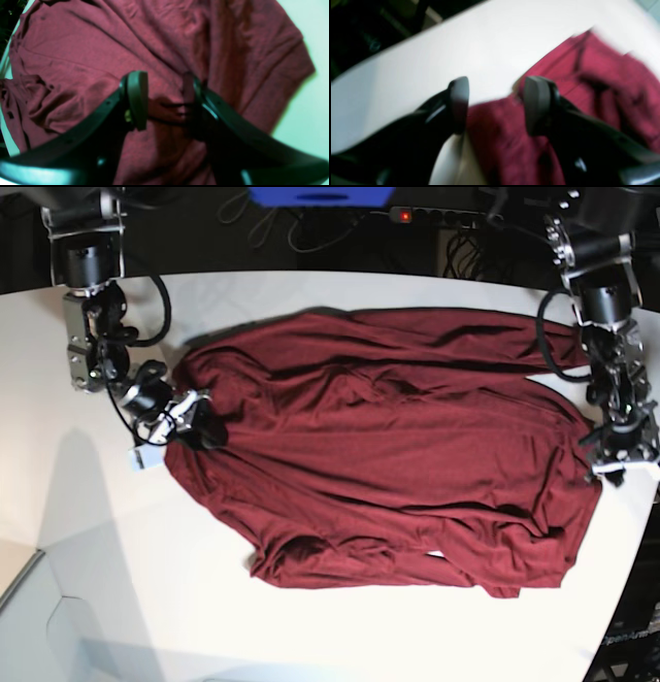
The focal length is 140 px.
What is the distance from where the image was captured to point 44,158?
0.147ft

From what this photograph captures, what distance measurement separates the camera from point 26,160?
0.144 ft

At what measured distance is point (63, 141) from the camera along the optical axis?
55 mm

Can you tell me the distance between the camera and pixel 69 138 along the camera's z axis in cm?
5.7

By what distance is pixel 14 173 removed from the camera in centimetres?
4.0

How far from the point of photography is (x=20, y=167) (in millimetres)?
41
